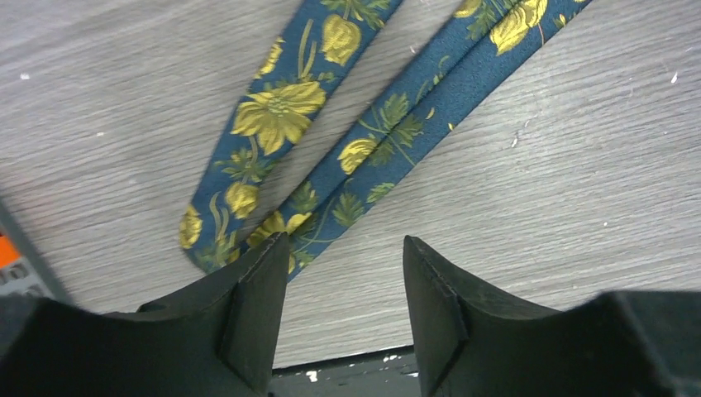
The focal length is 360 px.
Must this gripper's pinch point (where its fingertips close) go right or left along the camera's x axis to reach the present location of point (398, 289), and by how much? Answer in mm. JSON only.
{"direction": "right", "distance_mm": 32}

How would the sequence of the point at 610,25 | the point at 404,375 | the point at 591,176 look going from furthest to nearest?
the point at 404,375, the point at 591,176, the point at 610,25

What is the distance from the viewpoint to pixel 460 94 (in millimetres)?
173

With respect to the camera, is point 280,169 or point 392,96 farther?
point 280,169

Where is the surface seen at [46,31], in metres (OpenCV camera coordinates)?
(-0.154, -0.086, 0.180)

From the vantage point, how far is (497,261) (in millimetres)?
210

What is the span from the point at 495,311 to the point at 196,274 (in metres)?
0.201

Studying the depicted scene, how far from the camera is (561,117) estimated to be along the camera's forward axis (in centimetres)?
18.2

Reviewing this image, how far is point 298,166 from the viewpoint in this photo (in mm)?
197

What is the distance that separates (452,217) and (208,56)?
0.511 feet

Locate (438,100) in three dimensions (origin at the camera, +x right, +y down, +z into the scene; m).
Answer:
(0.044, -0.049, 0.176)

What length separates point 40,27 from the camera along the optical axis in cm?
17.9

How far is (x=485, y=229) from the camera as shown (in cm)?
20.4

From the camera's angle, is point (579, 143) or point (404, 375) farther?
point (404, 375)

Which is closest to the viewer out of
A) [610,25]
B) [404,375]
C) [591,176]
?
[610,25]

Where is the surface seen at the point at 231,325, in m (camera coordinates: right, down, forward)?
(-0.027, 0.028, 0.080)

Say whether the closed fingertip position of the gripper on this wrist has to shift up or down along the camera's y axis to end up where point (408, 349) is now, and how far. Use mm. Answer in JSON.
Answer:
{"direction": "down", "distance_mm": 80}

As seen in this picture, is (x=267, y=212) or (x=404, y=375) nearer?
(x=267, y=212)

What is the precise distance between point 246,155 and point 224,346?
0.124 metres

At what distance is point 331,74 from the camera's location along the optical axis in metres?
0.172

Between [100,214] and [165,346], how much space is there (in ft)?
0.669

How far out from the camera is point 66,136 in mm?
198

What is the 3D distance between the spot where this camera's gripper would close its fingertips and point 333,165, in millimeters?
56

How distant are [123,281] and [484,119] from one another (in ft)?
0.786

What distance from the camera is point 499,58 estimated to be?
0.167 m

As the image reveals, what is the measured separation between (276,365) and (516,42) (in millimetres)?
242

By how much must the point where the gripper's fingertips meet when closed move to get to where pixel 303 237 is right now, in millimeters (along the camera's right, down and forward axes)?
(-24, 3, 54)
